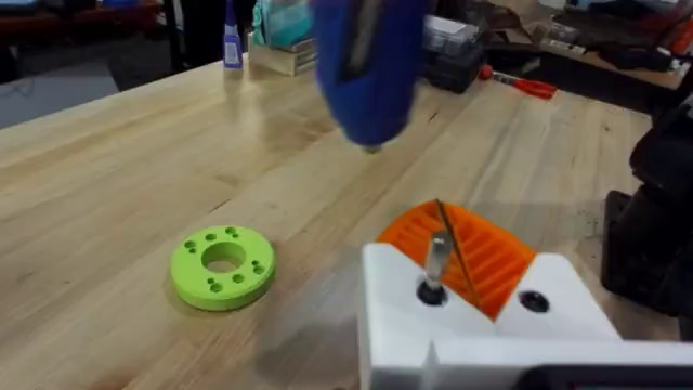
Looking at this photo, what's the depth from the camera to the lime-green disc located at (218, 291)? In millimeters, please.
Approximately 328 mm
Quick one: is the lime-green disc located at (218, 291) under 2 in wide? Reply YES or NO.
NO
